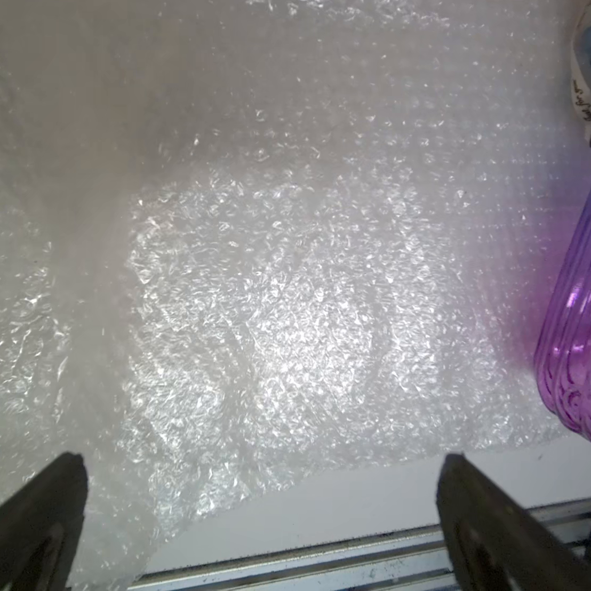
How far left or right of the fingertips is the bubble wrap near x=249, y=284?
left by 0.3 in
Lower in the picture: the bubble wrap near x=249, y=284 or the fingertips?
the fingertips
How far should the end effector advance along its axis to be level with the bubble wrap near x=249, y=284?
4.8 in
